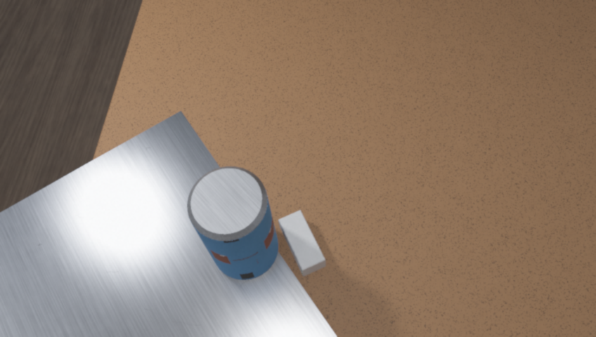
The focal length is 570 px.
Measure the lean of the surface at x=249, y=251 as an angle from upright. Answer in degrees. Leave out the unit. 0
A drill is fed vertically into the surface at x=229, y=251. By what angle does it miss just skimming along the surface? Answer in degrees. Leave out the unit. 0
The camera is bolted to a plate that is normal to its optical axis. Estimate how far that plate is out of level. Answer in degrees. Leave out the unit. 27
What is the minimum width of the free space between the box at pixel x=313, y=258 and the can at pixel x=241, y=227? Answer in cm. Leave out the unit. 0.7
